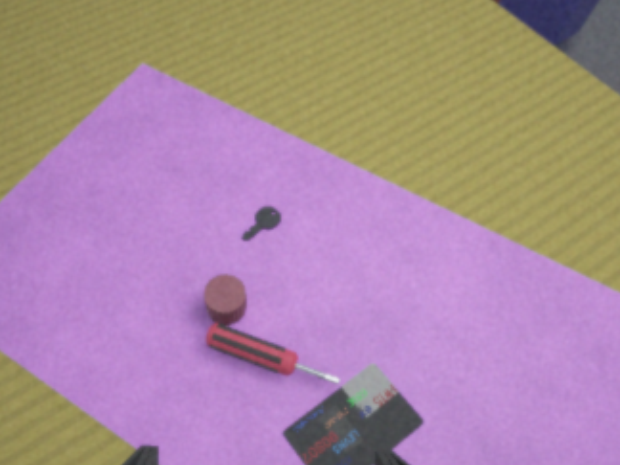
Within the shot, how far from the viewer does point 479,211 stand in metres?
0.445

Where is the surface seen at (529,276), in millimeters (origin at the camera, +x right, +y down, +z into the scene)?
(171, 38, 414)

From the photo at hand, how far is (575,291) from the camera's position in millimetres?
411

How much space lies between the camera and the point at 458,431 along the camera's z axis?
13.47 inches

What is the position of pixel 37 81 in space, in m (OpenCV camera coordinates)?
(-0.272, -0.149, 0.480)

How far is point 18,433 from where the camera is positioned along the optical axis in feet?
1.005

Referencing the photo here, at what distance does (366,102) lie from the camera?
0.502 meters

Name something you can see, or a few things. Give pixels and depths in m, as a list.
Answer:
- key (263, 221): 0.413 m
- card (353, 429): 0.333 m
- screwdriver (259, 351): 0.337 m
- cap (226, 299): 0.347 m

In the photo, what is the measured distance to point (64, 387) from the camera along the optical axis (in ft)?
1.068

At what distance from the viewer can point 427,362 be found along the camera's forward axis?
0.366 meters

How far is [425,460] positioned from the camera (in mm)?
329
